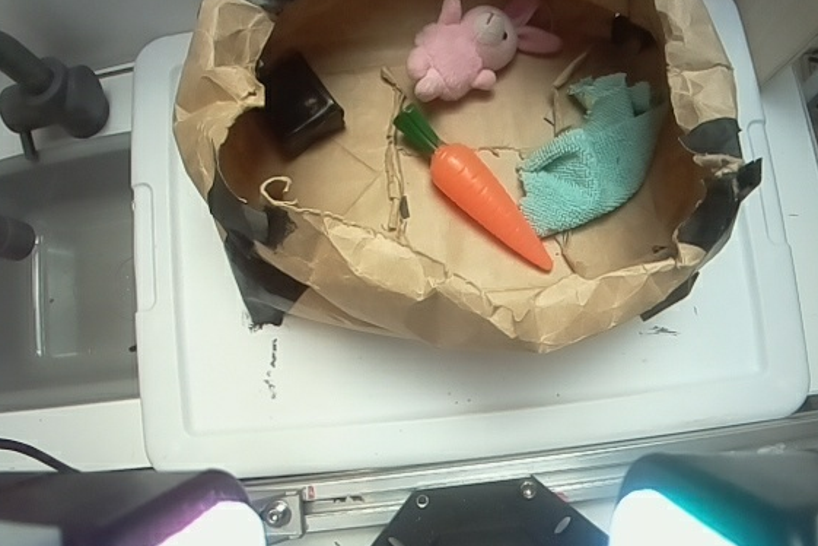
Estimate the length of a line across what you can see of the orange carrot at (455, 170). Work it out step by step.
Physical size ≈ 12.6 cm
Opposite edges: (402, 109), (543, 270)
Size in pixels = √((543 - 402)² + (270 - 109)²) = 214 px
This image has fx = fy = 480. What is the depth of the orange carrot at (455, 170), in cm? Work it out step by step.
Depth = focal length · physical size / size in pixels = 480 · 12.6 / 214 = 28.3 cm
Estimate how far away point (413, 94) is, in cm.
30.1
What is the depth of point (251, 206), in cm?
16.8
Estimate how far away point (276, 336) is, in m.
0.295
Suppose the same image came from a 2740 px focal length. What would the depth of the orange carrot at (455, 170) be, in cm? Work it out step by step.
Depth = focal length · physical size / size in pixels = 2740 · 12.6 / 214 = 161.3 cm
